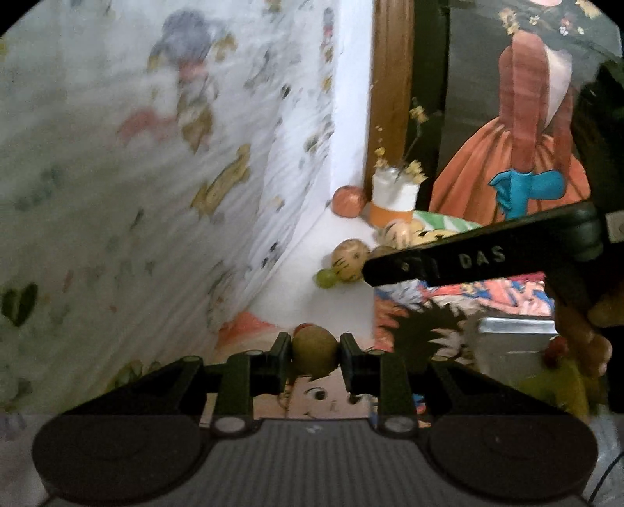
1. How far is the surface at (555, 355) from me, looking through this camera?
It's 9.0 in away.
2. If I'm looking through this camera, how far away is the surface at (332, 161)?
22.3 in.
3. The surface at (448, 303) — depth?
Approximately 13.1 in.
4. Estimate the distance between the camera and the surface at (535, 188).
Roughly 24.2 in.
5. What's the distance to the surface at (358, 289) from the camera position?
Its depth is about 13.9 in.
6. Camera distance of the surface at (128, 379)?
4.7 in or so.
